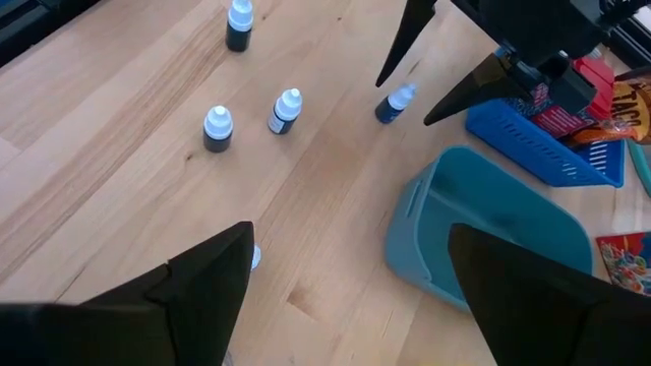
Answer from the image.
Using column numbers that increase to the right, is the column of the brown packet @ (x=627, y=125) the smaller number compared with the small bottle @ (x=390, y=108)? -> No
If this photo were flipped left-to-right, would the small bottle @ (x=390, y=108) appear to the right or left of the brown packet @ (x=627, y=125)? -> Right
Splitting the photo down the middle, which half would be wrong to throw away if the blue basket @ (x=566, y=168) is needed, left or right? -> Right
